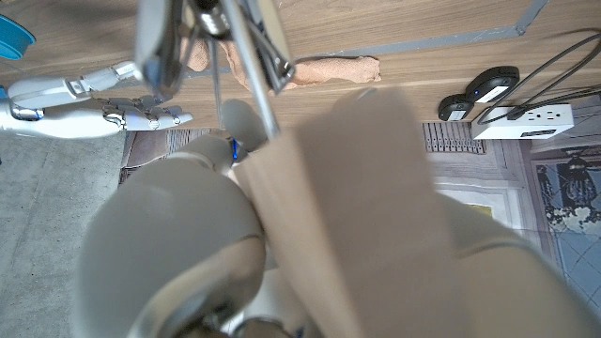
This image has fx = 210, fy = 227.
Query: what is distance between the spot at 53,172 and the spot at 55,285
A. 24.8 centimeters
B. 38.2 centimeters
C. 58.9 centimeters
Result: B
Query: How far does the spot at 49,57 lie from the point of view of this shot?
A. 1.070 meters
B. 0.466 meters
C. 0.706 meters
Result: B
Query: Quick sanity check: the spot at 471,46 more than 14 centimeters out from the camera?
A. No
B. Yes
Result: B
